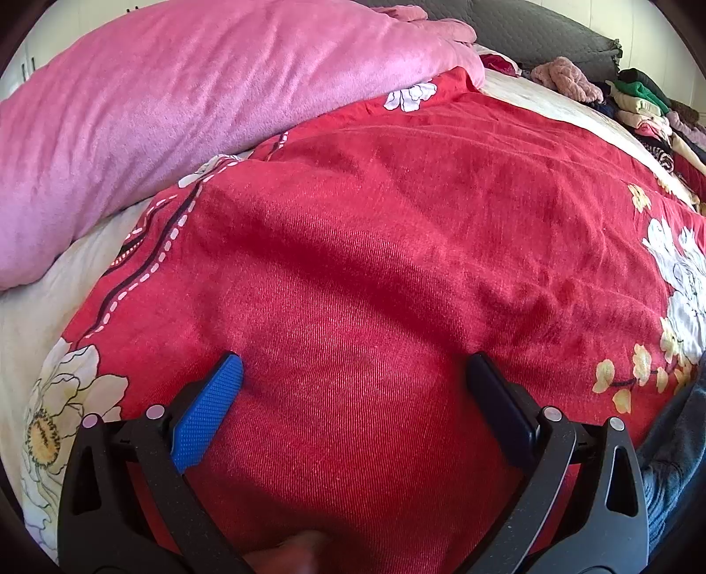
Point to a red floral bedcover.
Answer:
[640,309]

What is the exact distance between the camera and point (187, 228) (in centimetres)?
12.0

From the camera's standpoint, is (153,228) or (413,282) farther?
(153,228)

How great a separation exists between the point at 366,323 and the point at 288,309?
31mm

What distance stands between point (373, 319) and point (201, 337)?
7.1cm

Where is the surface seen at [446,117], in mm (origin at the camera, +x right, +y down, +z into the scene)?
(99, -171, 235)

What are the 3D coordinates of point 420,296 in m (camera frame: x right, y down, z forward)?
(0.026, 0.006, 0.102)

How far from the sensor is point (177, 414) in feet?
0.193

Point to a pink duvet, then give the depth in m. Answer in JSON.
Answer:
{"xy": [154, 110], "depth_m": 0.127}

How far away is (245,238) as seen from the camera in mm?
115

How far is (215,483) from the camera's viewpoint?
6.6 centimetres

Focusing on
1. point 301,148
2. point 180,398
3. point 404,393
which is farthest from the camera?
point 301,148

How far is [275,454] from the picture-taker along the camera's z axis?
7.5 cm

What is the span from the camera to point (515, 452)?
0.056m

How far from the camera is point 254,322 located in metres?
0.100

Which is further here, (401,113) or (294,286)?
(401,113)

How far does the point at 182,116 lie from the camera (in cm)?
14.5

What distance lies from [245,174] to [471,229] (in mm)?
112

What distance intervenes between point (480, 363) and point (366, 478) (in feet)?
0.181
